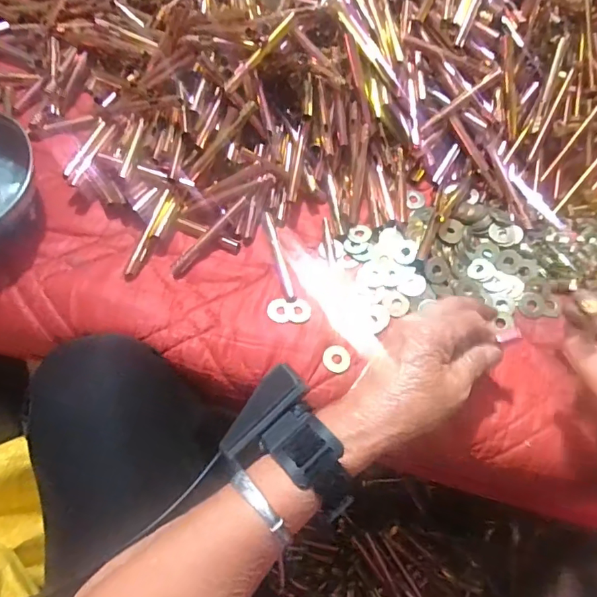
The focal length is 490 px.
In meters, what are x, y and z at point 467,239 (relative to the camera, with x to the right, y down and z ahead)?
(0.150, -0.053, 0.435)

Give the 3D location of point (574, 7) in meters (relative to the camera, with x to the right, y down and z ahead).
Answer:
(0.257, -0.272, 0.457)

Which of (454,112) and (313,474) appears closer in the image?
(313,474)

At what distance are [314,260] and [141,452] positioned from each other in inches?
8.30

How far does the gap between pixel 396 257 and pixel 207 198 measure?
0.179 meters

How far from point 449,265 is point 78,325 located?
1.037 ft

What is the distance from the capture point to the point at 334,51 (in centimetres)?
45.3

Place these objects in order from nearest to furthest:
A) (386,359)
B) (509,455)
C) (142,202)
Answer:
(386,359) < (509,455) < (142,202)

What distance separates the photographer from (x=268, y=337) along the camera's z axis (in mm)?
399

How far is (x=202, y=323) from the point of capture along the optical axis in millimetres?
403

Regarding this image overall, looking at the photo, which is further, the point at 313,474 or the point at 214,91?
the point at 214,91

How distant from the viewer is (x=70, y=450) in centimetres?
34.1

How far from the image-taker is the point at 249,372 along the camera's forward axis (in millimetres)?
394

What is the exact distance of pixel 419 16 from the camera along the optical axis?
46.2 cm

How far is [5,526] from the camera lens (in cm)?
47.2

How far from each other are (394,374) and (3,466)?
1.257 ft

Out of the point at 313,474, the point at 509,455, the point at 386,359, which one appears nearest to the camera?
the point at 313,474

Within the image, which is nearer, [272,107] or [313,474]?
[313,474]

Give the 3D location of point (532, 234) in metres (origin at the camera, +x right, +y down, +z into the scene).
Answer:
(0.213, -0.058, 0.445)

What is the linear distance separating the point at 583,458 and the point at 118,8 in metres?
0.600

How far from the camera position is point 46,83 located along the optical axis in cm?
48.4

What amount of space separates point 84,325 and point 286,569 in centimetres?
46.9

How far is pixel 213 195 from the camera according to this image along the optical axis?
446mm
